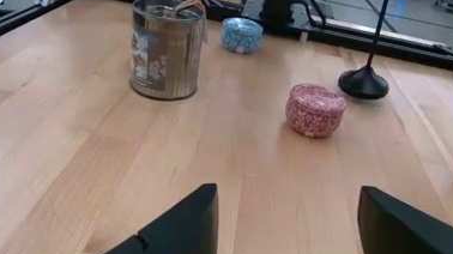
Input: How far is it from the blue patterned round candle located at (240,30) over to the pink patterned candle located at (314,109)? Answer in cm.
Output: That's roughly 22.7 cm.
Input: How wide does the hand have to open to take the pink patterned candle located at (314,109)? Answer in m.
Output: 0.059 m or so.
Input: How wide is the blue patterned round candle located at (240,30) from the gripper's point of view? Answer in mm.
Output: Somewhere near 59 mm.
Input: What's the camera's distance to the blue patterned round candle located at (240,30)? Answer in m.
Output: I'd say 0.571 m.
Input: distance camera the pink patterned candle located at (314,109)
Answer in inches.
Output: That's 15.8 in.
